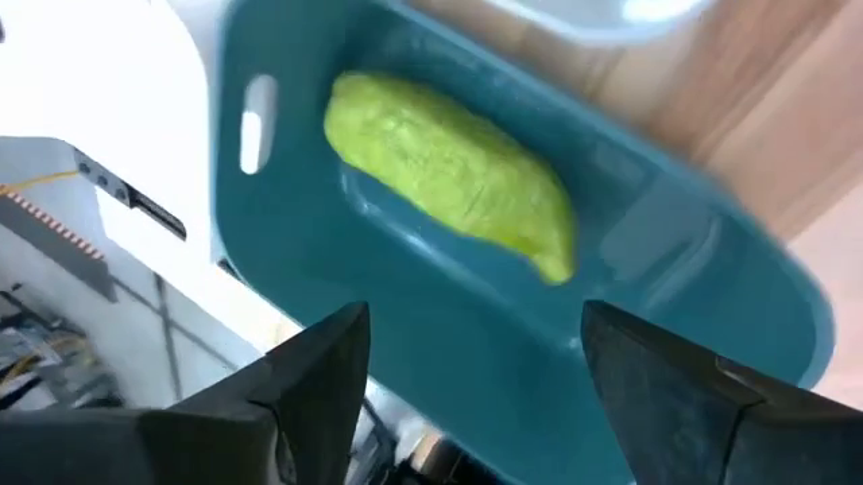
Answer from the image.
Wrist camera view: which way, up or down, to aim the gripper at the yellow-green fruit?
up
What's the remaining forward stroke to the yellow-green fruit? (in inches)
2.8
